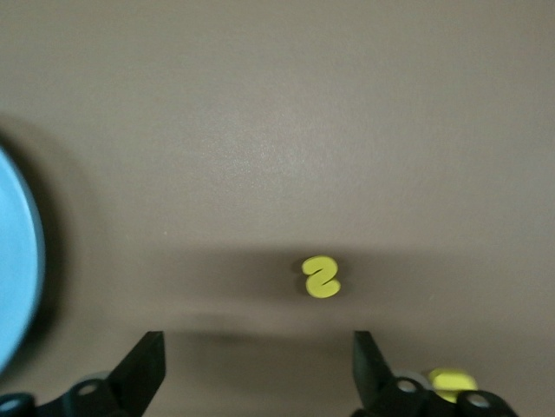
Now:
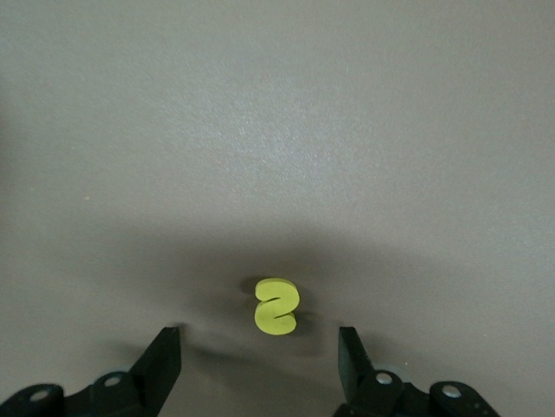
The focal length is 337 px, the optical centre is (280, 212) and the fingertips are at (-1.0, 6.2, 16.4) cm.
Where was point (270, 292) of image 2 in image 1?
[314, 266]
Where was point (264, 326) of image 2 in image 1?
[315, 292]
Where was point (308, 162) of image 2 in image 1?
[317, 165]
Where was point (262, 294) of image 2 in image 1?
[308, 270]
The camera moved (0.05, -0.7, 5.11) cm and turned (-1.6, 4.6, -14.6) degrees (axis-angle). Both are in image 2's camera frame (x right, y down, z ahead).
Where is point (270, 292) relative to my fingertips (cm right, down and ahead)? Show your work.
Match in image 1: (314, 266)
Lens distortion: small
With the camera's turn undone = (314, 266) rotated by (1.6, -4.6, 14.6) degrees = (274, 260)
Disparity in y = 260 − 292 = -32 px
Pixels from centre = 260 − 212 = 48 px
Depth = (focal length × move down − pixels from centre × move ahead) / disparity = (337 × (-0.7) − 48 × 5.11) / (-32) = (-235.9 − 245.28) / (-32) = -481.18 / (-32) = 15.0 cm
Right of the camera = (x − centre x) × depth / focal length = (270 − 280) × 15.0 / 337 = -0.4 cm
Down from the camera = (y − centre y) × depth / focal length = (292 − 212) × 15.0 / 337 = 3.6 cm
Offset = (right, down, depth) − fingertips = (-0.4, 3.6, 15.0) − (-1.0, 6.2, 16.4) = (0.6, -2.6, -1.4) cm
Would the fingertips close on that exact spot? no
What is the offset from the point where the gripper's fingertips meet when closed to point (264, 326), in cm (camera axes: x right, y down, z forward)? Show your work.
Match in image 1: (315, 292)
Lens distortion: small
With the camera's turn undone = (315, 292) rotated by (1.6, -4.6, 14.6) degrees = (268, 285)
Disparity in y = 285 − 326 = -41 px
Pixels from centre = 285 − 212 = 73 px
Depth = (focal length × move down − pixels from centre × move ahead) / disparity = (337 × (-0.7) − 73 × 5.11) / (-41) = (-235.9 − 373.03) / (-41) = -608.93 / (-41) = 14.9 cm
Right of the camera = (x − centre x) × depth / focal length = (264 − 280) × 14.9 / 337 = -0.7 cm
Down from the camera = (y − centre y) × depth / focal length = (326 − 212) × 14.9 / 337 = 5.0 cm
Offset = (right, down, depth) − fingertips = (-0.7, 5.0, 14.9) − (-1.0, 6.2, 16.4) = (0.3, -1.2, -1.5) cm
Would the fingertips close on that exact spot? maybe
